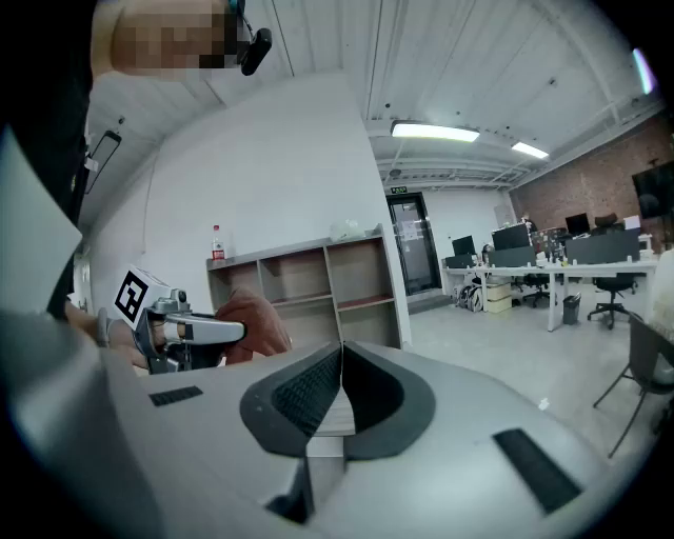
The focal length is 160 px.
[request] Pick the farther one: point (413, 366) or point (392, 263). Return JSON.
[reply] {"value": "point (392, 263)"}
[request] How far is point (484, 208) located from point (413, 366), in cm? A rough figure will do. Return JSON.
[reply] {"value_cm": 513}
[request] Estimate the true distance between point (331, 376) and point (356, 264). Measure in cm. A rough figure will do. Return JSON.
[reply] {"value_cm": 71}
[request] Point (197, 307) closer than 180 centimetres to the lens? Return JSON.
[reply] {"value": true}
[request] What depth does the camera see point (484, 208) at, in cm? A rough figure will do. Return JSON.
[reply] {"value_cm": 320}
